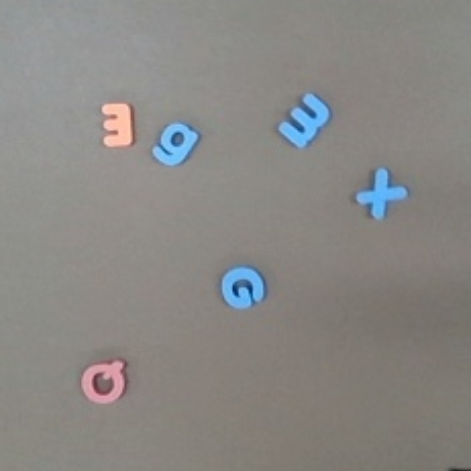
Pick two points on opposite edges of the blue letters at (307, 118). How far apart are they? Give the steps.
Physical span ≈ 3.9 cm
Opposite edges: (288, 142), (322, 101)
Span in pixels = √((322 - 288)² + (142 - 101)²) = 53 px
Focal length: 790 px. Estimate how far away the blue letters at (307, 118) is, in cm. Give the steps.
Depth = focal length · physical span / span in pixels = 790 · 3.9 / 53 = 58.1 cm
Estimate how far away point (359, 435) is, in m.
0.627
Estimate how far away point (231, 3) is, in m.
0.588
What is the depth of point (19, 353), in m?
0.620
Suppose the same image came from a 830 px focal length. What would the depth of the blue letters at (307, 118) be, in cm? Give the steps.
Depth = focal length · physical span / span in pixels = 830 · 3.9 / 53 = 61.1 cm
